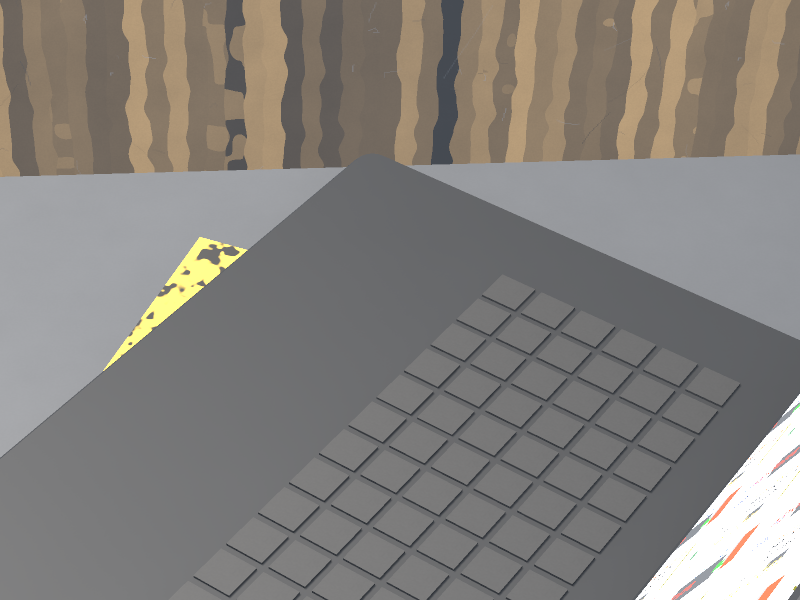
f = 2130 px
(1) quick check: the surface at 313,455 or the surface at 309,137 closer to cam?
Solution: The surface at 313,455.
(2) The surface at 580,439 and the surface at 192,138: how much farther off is the second one? Round it.
Solution: 0.22 metres.
(3) How far does the surface at 183,432 lie from the point of view of this shot? Round it.
Solution: 0.81 metres.
(4) How far is the surface at 241,289 from me, looking through this camera? Round it.
Solution: 0.87 metres.
(5) i need the depth for the surface at 338,534
Round it.
Solution: 0.77 metres.
